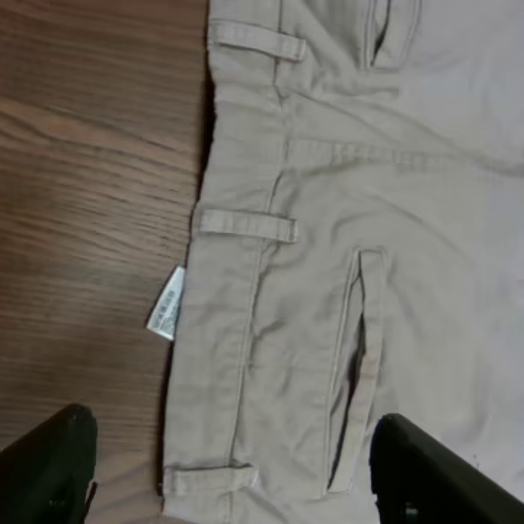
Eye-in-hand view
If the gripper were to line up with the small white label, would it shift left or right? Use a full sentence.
Measured against the claw, the small white label lies left.
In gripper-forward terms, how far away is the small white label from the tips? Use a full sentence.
The forward offset of the small white label from the gripper's fingertips along the approach axis is 6 inches.
